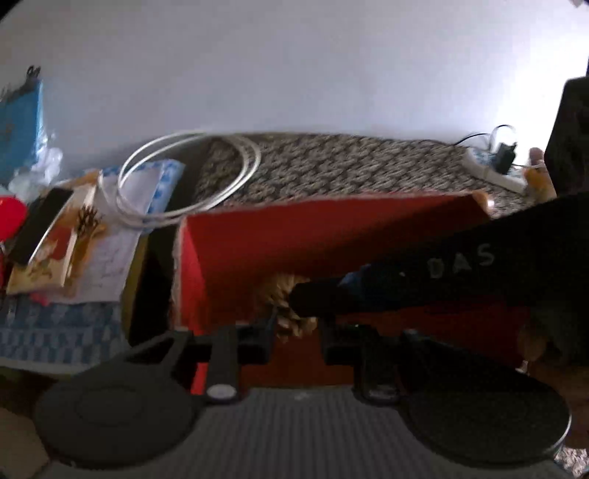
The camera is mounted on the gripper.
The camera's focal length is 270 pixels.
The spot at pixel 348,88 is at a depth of 0.477 m.
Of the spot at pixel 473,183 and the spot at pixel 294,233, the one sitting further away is the spot at pixel 473,183.
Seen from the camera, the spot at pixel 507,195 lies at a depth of 0.490 m.
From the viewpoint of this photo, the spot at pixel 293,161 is 0.467 m away.
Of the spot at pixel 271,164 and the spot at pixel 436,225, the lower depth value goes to the spot at pixel 436,225.
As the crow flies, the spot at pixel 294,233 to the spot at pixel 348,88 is 0.401 m.
